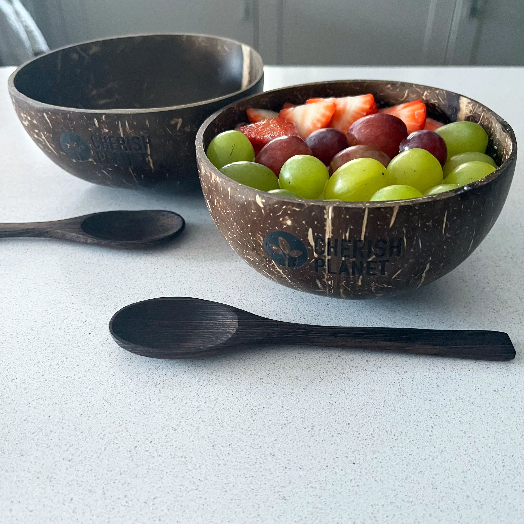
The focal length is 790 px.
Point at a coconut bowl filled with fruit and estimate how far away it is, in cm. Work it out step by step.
Pixel: (356, 182)
Endpoints: (204, 185), (510, 179)
Apparent size = sqrt((510 - 204)^2 + (185 - 179)^2) = 306 px
Actual size: about 13.1 cm
Distance = focal length * actual size / apparent size = 790 * 13.1 / 306 = 33.8 cm
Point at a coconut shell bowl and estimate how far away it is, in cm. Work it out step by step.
Pixel: (359, 227)
Endpoints: (212, 216), (505, 195)
Apparent size = sqrt((505 - 212)^2 + (216 - 195)^2) = 294 px
Actual size: about 11.8 cm
Distance = focal length * actual size / apparent size = 790 * 11.8 / 294 = 31.7 cm
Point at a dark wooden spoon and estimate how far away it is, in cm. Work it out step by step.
Pixel: (250, 331)
Endpoints: (109, 325), (514, 350)
Apparent size = sqrt((514 - 109)^2 + (350 - 325)^2) = 406 px
Actual size: about 17.2 cm
Distance = focal length * actual size / apparent size = 790 * 17.2 / 406 = 33.5 cm
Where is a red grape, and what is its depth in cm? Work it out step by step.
Pixel: (358, 154)
Endpoints: (331, 160), (385, 153)
Apparent size = sqrt((385 - 331)^2 + (160 - 153)^2) = 54 px
Actual size: about 2.5 cm
Distance = focal length * actual size / apparent size = 790 * 2.5 / 54 = 36.6 cm
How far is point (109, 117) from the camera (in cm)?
38.7
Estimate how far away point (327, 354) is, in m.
0.334
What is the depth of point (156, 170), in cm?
40.7
